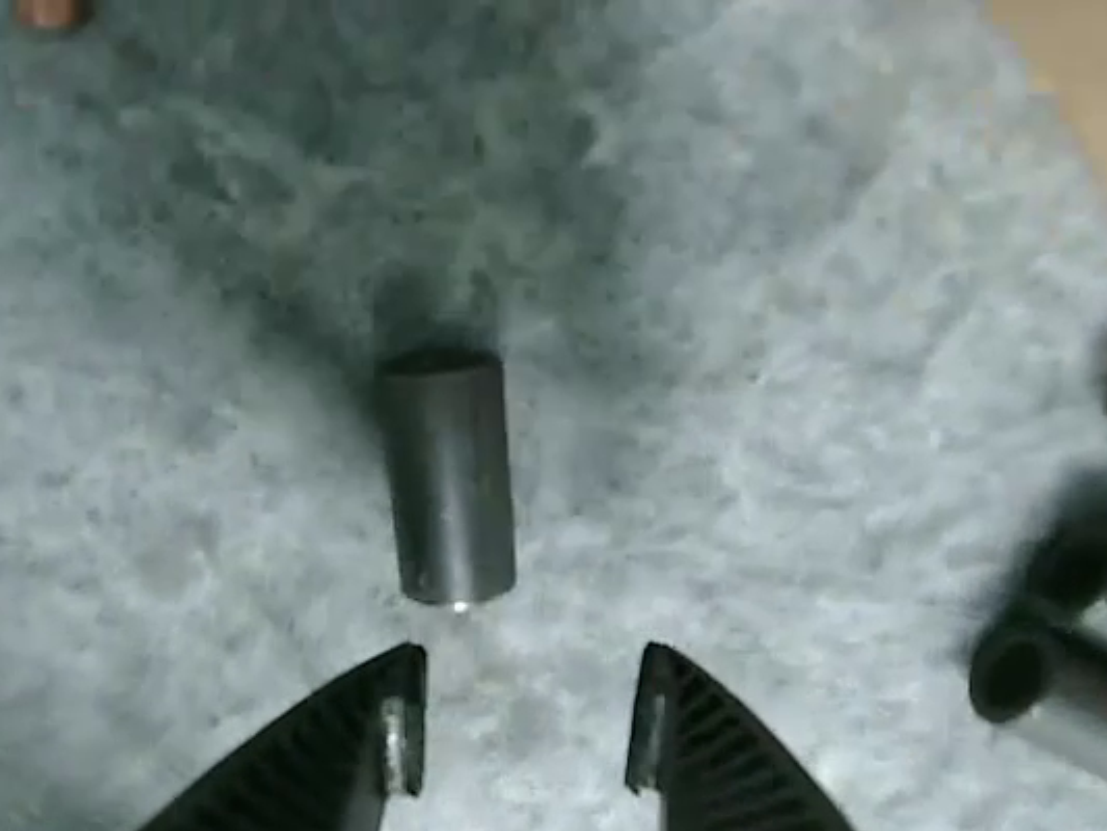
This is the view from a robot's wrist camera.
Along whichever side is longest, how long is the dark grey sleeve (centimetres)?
around 3.9 cm

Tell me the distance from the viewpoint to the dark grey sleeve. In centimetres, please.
around 13.5 cm

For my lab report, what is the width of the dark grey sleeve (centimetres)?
around 1.8 cm

